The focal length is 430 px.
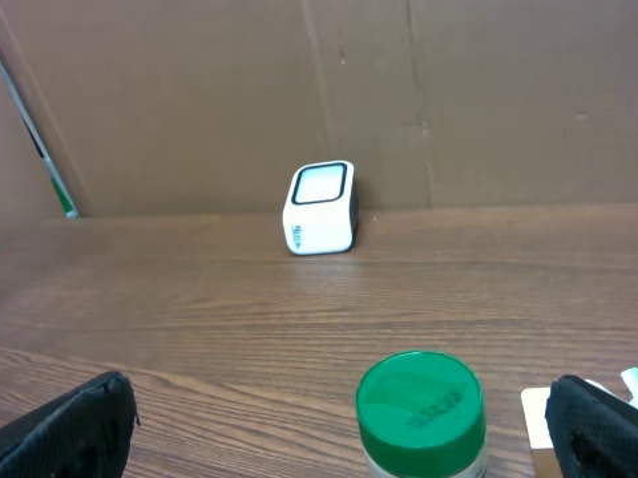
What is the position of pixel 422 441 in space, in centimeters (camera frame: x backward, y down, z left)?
(-19.5, 9.3, -4.8)

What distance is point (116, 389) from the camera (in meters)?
0.091

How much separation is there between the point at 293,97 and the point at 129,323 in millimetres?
383

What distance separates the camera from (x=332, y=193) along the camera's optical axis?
564mm

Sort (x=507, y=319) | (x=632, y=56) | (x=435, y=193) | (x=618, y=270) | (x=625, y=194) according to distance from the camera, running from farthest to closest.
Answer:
(x=435, y=193)
(x=625, y=194)
(x=632, y=56)
(x=618, y=270)
(x=507, y=319)

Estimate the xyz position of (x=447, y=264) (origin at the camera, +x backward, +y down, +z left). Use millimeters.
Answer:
(-479, 29, -145)

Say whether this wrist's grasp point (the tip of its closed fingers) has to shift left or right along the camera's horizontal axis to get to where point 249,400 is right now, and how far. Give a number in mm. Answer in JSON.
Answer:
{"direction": "left", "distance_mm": 62}

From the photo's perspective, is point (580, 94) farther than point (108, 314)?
No

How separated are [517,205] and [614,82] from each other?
18.1 cm

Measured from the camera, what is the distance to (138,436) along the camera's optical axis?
351mm

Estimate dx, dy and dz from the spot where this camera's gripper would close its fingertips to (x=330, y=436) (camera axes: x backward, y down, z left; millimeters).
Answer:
(-215, 107, -3)

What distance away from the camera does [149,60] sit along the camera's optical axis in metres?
0.742

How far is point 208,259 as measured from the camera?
2.075 ft

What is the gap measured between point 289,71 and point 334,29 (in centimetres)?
9.2

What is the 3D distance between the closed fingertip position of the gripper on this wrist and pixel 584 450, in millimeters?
48

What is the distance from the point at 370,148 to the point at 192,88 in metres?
0.323

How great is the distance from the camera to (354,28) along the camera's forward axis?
0.560 meters

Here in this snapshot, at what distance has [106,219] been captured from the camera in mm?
929

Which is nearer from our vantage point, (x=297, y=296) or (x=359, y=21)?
(x=297, y=296)

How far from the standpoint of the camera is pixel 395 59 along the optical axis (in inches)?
21.86

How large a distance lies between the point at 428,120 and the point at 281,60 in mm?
232

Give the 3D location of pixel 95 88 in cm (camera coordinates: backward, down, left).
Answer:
(-83.6, -28.6, 42.3)

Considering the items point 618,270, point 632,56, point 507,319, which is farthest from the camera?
point 632,56

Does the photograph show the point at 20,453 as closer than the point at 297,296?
Yes

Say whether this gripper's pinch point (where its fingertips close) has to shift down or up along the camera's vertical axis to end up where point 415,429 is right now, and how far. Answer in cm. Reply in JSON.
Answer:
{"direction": "down", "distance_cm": 5.6}

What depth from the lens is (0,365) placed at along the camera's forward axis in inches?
19.46

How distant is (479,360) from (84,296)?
20.75 inches
